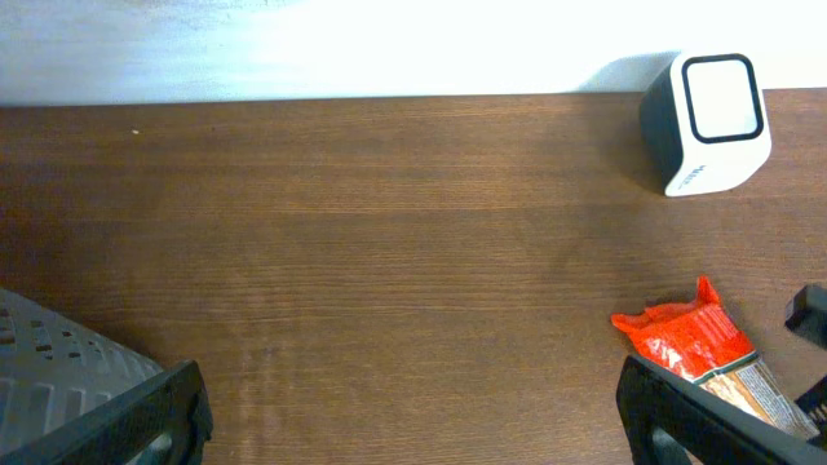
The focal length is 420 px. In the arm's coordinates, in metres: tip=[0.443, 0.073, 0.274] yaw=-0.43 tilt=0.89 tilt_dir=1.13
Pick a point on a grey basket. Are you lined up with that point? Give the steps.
Grey basket: at (67, 368)
Going straight down, the gripper lands at: (409, 415)
Error right in the image: about -0.179 m
Error up in the image: about 0.017 m
Image right, in the arm's axes = (cos(yaw), sin(yaw)) = (cos(-0.43), sin(-0.43)) = (0.909, -0.417)
Image up, in the arm's axes = (-sin(yaw), cos(yaw)) = (0.417, 0.909)
Move = error right * image right + error up * image up = -0.179 * (0.909, -0.417) + 0.017 * (0.417, 0.909) = (-0.156, 0.090) m
New position = tip + move = (0.443, 0.073) + (-0.156, 0.090) = (0.287, 0.163) m
Distance to move = sqrt((-0.156)^2 + 0.090^2) = 0.180 m
Lined up (within 0.02 m)? 0.180 >= 0.02, so no
